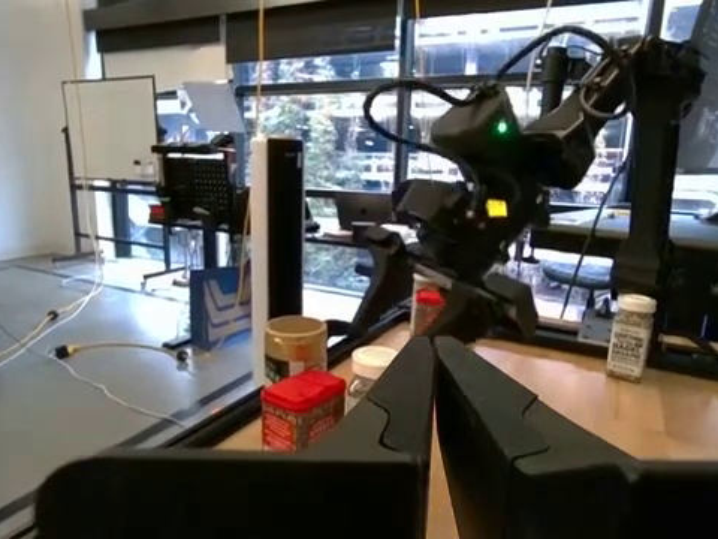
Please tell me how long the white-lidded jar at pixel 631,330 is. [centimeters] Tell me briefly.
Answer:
It comes to about 10.7 centimetres.
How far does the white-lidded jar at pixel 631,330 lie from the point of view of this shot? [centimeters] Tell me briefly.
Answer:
The depth is 62.1 centimetres.
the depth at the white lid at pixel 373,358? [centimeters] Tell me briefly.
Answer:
39.6 centimetres or so.
